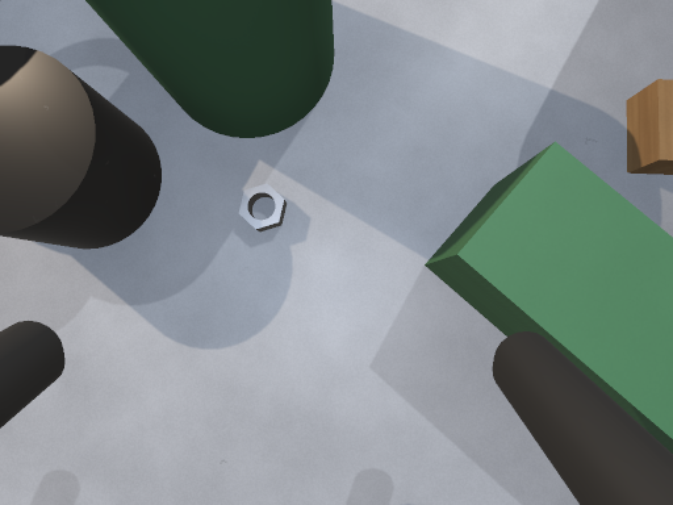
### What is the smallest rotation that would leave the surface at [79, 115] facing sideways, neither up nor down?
roughly 90°

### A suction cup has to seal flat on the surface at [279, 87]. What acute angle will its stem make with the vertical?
roughly 90°

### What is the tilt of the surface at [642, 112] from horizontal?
roughly 90°

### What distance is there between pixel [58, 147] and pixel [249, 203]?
roughly 6.4 cm

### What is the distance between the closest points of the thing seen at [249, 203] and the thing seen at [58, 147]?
roughly 3.6 cm

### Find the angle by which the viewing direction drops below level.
roughly 85°

